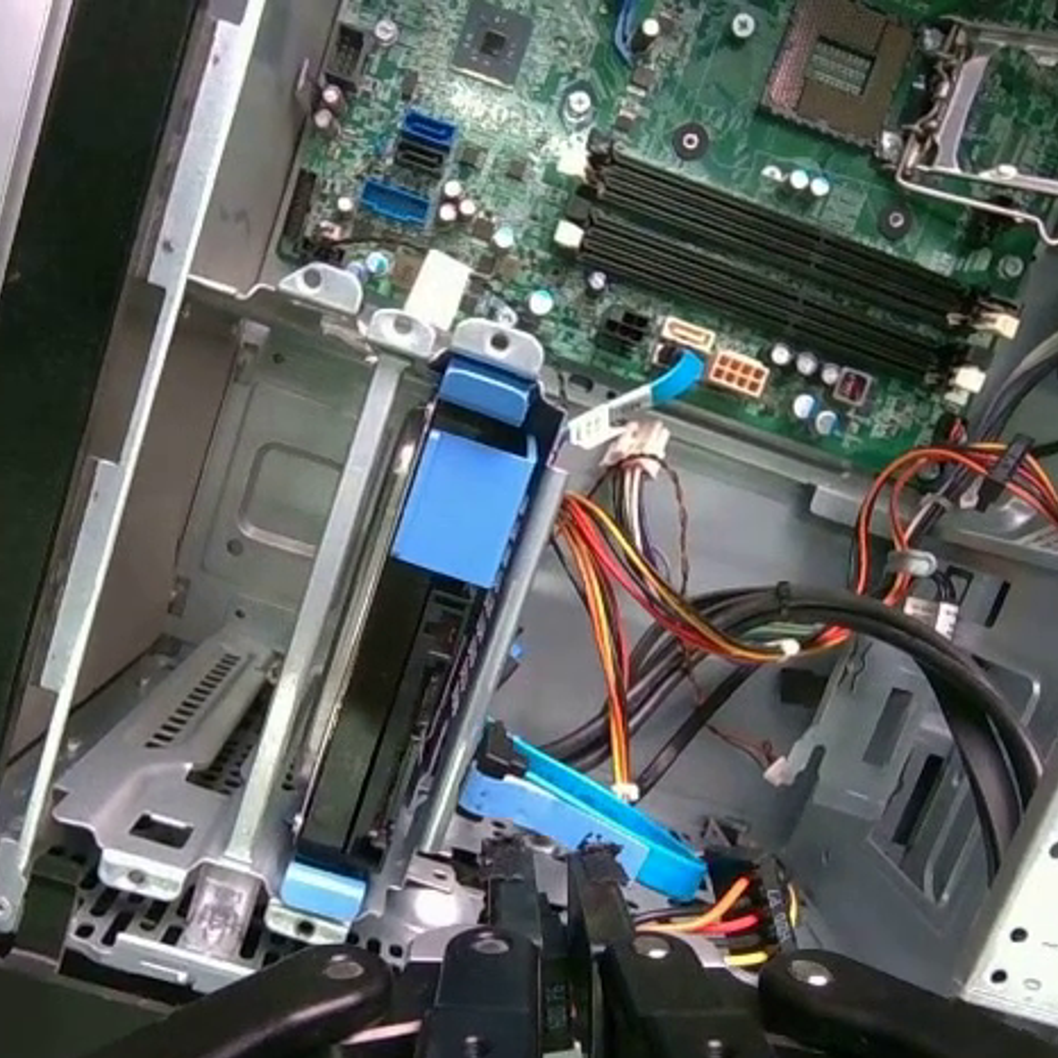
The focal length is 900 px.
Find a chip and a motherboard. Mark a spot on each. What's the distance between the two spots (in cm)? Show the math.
Chip: pixel (843, 57), depth: about 29.7 cm
Motherboard: pixel (655, 175), depth: about 29.6 cm
Offset in the image plane: about 7.6 cm
Depth offset = 29.7 - 29.6 = 0.1 cm
Straight-line distance = sqrt(offset in the image plane^2 + depth offset^2) = sqrt(7.6^2 + 0.1^2) = 7.6 cm
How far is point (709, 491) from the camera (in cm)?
33.0
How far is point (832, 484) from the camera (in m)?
0.329
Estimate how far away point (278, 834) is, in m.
0.189
